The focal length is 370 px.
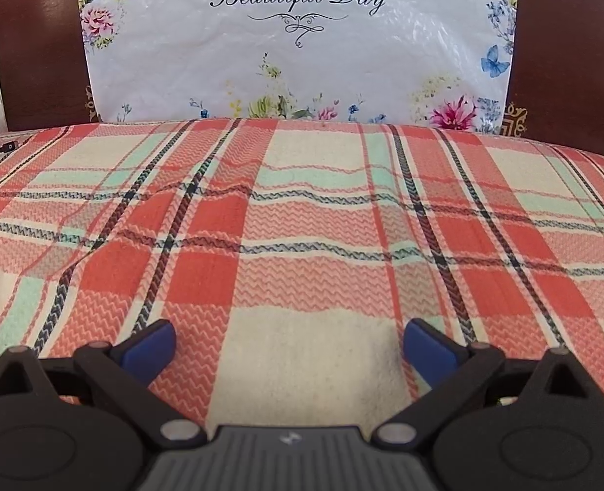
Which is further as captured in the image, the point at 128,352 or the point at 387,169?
the point at 387,169

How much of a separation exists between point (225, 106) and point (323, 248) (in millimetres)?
241

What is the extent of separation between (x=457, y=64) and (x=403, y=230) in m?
0.24

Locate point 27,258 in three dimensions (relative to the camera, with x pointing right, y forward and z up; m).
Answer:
(-0.154, 0.164, -0.008)

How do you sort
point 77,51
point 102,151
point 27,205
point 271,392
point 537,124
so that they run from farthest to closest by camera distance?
point 537,124
point 77,51
point 102,151
point 27,205
point 271,392

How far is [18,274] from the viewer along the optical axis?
15.4 cm

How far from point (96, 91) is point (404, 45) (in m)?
0.33

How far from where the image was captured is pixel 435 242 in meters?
0.19

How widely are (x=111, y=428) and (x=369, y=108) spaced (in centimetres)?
35.7

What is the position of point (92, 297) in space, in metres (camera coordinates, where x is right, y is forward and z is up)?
(-0.097, 0.150, -0.024)

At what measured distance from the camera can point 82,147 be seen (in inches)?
11.14

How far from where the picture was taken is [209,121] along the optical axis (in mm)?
327

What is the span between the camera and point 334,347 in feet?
0.45

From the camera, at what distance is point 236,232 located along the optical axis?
0.625 ft

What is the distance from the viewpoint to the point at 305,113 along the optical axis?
1.173 feet

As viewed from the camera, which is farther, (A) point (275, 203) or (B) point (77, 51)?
(B) point (77, 51)

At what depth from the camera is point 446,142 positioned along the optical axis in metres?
0.30

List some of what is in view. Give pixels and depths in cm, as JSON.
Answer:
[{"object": "dark wooden headboard", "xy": [37, 50], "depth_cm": 29.8}, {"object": "floral plastic sheet", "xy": [298, 30], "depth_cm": 30.4}, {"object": "bedspread", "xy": [298, 227], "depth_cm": 19.4}]
